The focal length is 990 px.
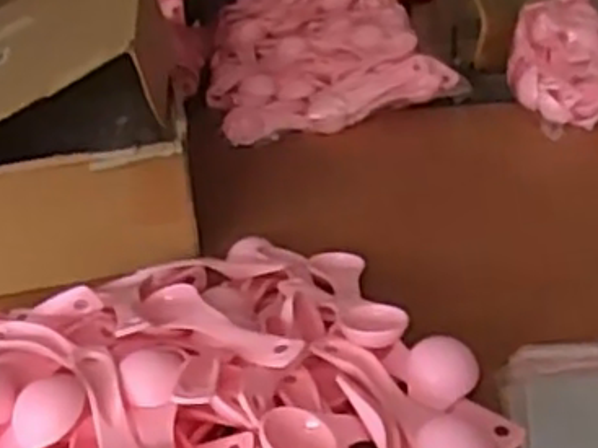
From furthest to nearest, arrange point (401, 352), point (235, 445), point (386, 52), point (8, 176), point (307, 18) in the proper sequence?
point (307, 18) > point (386, 52) > point (8, 176) > point (401, 352) > point (235, 445)

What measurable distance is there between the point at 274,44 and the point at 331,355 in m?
0.53

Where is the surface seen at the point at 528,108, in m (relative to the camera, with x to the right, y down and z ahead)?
(0.198, -0.100, 0.858)

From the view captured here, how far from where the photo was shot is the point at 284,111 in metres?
0.93

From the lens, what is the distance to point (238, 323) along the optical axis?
1.744ft

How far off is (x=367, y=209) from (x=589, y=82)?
21.8cm

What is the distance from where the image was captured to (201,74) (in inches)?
40.61

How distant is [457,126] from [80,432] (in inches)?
20.59

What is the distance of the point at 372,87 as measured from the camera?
92.3cm

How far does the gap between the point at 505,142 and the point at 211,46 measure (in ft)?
1.24

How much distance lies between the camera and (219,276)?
0.65 meters

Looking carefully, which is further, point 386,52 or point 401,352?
point 386,52

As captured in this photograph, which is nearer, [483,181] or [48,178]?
[48,178]

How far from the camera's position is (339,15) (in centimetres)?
106.2

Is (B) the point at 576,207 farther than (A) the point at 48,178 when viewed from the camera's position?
Yes

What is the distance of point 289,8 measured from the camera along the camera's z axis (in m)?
1.08

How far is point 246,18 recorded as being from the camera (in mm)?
1090

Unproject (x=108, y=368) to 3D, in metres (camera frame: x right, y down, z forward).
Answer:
(-0.093, 0.071, 0.477)

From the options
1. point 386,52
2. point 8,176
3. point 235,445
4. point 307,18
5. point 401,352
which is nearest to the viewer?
point 235,445

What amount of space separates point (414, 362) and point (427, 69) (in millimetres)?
458

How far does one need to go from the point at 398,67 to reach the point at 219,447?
0.55 metres

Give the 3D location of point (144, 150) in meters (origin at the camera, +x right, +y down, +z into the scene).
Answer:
(-0.105, -0.050, 0.665)

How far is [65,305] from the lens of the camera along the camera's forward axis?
1.742ft
